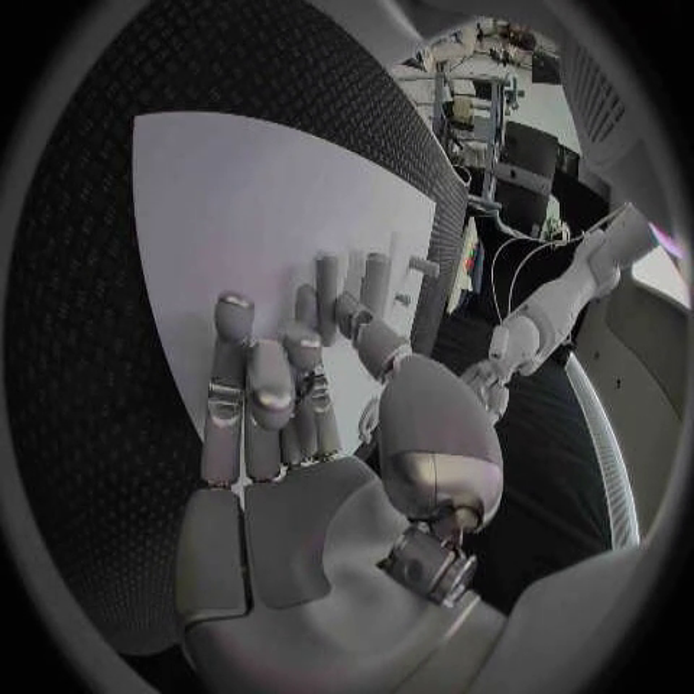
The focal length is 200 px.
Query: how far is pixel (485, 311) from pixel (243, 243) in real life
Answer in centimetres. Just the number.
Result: 236.2
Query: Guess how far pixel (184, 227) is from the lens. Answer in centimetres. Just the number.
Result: 6.7
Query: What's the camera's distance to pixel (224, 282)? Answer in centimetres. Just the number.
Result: 9.3
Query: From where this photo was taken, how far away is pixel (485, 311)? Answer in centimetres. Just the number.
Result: 178.3
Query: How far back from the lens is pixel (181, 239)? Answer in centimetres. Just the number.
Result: 6.7
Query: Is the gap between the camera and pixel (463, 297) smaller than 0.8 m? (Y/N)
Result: N
